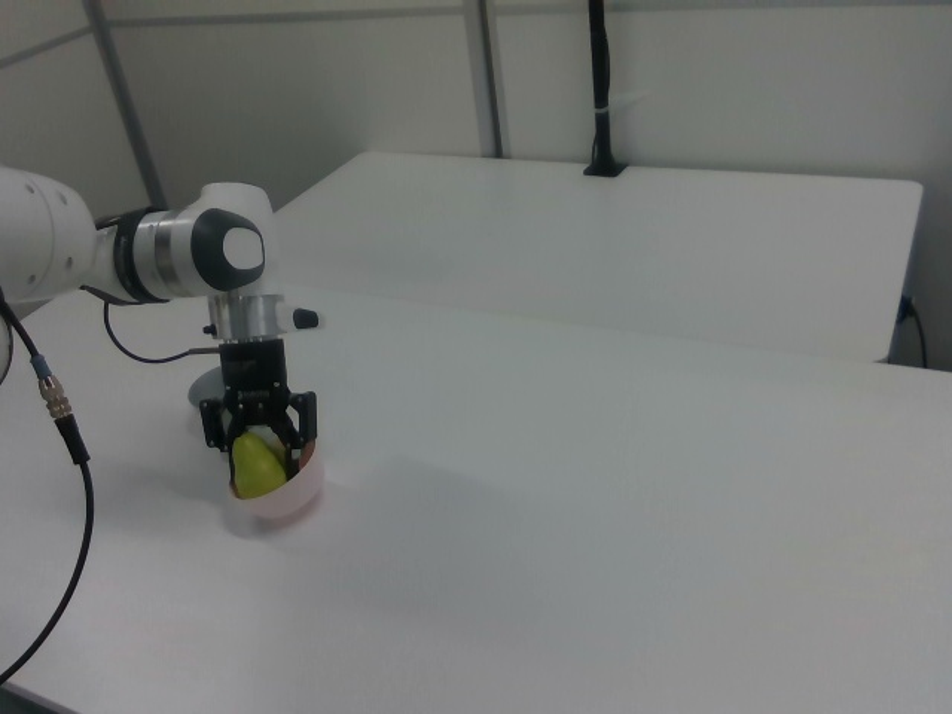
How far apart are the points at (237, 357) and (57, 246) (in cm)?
33.7
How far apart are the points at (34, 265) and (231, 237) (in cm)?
27.0
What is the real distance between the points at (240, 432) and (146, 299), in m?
0.20
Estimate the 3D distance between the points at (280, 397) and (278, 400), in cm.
0.4
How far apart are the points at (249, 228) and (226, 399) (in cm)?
22.0
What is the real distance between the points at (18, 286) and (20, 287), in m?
0.003
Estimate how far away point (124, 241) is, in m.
0.96
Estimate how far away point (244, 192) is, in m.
1.03
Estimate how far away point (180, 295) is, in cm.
98.3
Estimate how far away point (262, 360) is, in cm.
105.3
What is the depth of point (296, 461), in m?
1.08
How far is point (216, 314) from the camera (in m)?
1.04
